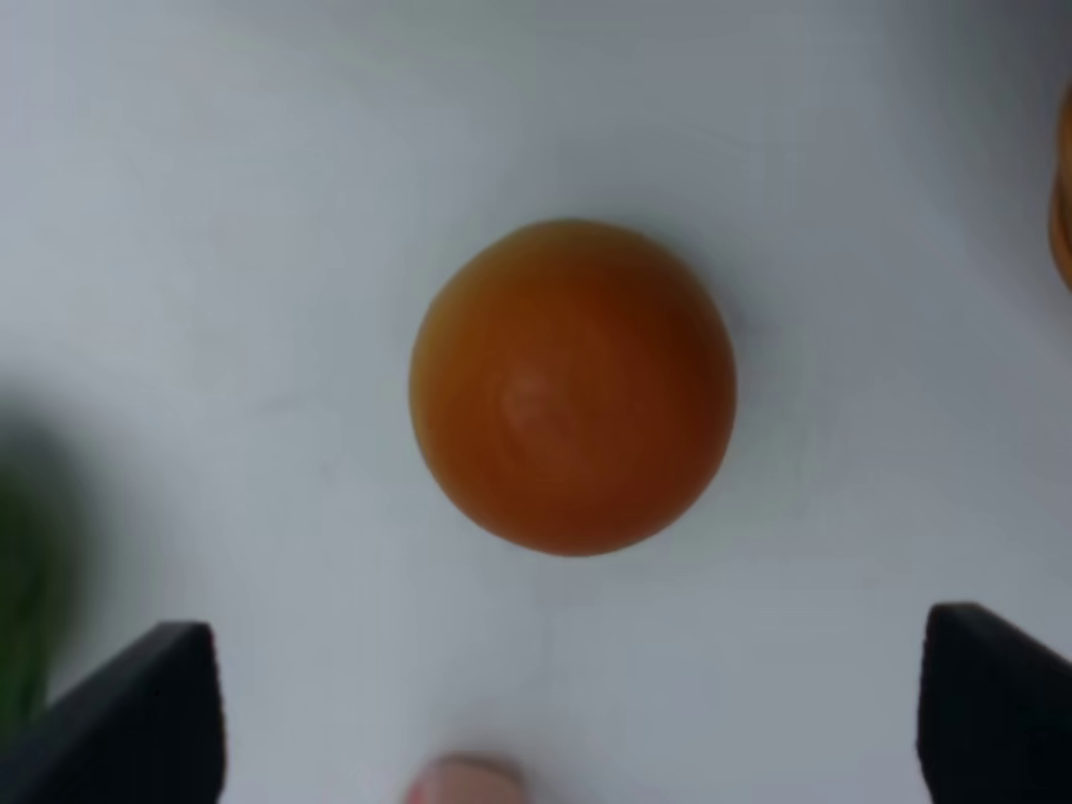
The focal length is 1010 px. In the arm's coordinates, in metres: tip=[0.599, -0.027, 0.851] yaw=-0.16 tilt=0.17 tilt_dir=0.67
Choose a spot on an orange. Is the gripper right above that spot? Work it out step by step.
Orange: at (575, 384)
Going straight down, the gripper lands at: (517, 480)
Gap right in the image ≈ 0.010 m
Gap up in the image ≈ 0.018 m
Image right, in the arm's axes = (cos(yaw), sin(yaw)) = (cos(-0.16), sin(-0.16)) = (0.987, -0.159)
Image up, in the arm's axes = (-sin(yaw), cos(yaw)) = (0.159, 0.987)
Move = gap right * image right + gap up * image up = 0.010 * (0.987, -0.159) + 0.018 * (0.159, 0.987) = (0.013, 0.016) m
Target = tip + move = (0.599, -0.027) + (0.013, 0.016) = (0.612, -0.011) m
Distance to move = sqrt(0.013^2 + 0.016^2) = 0.021 m
Lined up (within 0.02 m)? 0.021 >= 0.02, so no
